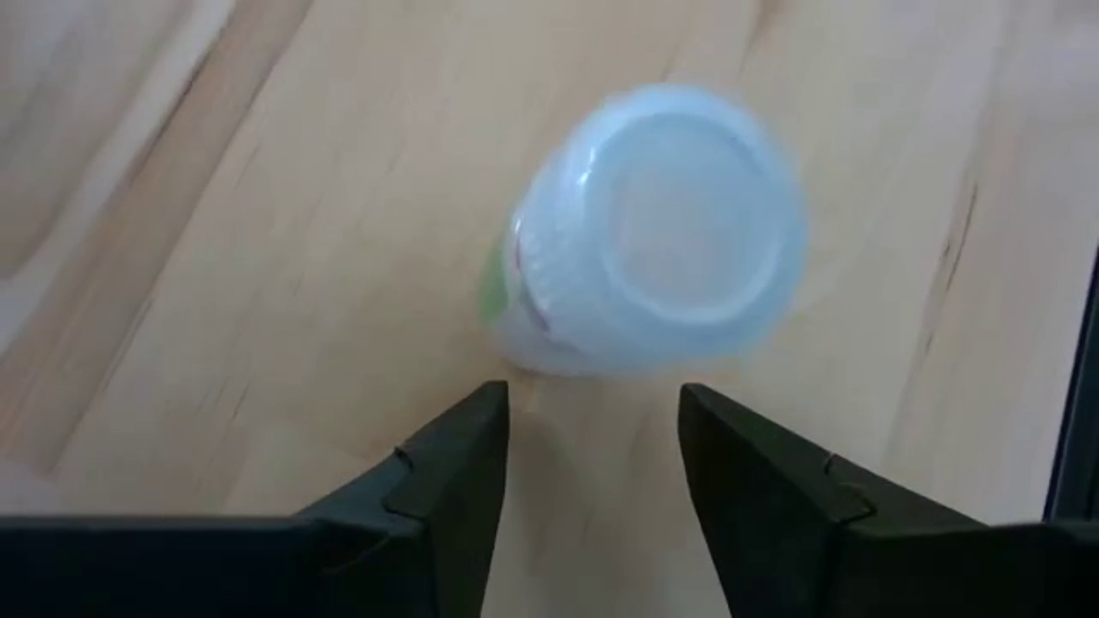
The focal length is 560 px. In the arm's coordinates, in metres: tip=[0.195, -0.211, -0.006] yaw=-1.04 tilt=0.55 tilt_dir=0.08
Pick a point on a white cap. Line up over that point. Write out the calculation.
White cap: at (655, 232)
Where the gripper would land: (588, 409)
Error right in the picture ≈ -0.013 m, ignoring height (the point only appears right of the landing spot because of the viewpoint)
Error up in the picture ≈ 0.019 m
Picture right, in the arm's axes = (cos(yaw), sin(yaw)) = (cos(-1.04), sin(-1.04)) = (0.506, -0.862)
Picture up, in the arm's axes = (-sin(yaw), cos(yaw)) = (0.862, 0.506)
Move = error right × picture right + error up × picture up = -0.013 × (0.506, -0.862) + 0.019 × (0.862, 0.506) = (0.010, 0.021) m
New position = tip + move = (0.195, -0.211) + (0.010, 0.021) = (0.205, -0.190) m
Length of the move = √(0.010² + 0.021²) = 0.023 m
Already lined up (within 0.02 m)? 0.023 ≥ 0.02, so no
